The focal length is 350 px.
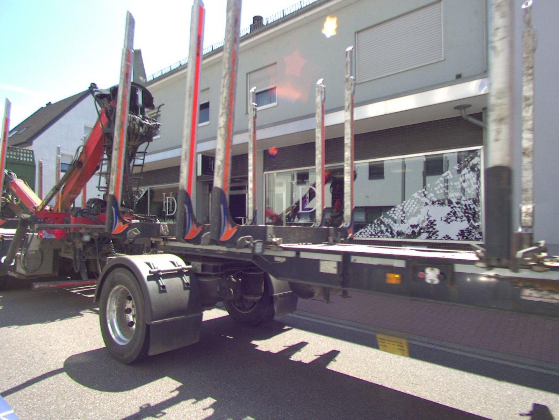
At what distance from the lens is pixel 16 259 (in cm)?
592

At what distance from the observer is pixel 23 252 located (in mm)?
5401

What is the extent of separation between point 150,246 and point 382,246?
486cm

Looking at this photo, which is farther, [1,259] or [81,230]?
[1,259]

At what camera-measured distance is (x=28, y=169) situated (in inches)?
433

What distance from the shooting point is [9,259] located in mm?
5898

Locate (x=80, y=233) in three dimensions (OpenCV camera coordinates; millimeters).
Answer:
(-2983, 338, 5016)

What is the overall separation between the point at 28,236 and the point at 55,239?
1492 mm

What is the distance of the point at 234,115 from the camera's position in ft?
8.44

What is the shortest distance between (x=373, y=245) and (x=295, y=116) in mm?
1292

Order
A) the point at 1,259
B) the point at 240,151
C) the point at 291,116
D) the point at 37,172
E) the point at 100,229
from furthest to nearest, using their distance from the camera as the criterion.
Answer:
1. the point at 37,172
2. the point at 1,259
3. the point at 100,229
4. the point at 240,151
5. the point at 291,116

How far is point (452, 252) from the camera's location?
8.88ft

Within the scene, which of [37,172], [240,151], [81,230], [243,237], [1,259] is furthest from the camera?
[37,172]

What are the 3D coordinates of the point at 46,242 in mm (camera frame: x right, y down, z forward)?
(-3753, 505, 5355)

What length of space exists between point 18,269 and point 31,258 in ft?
2.11

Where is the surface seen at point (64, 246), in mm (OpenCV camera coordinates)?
(-3633, 601, 5639)

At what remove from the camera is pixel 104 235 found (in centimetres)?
521

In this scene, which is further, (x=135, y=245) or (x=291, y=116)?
(x=135, y=245)

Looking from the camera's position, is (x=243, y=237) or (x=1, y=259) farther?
(x=1, y=259)

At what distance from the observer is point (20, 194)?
943cm

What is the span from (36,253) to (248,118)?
534 cm

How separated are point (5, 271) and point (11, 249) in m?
0.40

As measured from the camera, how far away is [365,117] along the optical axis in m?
4.47
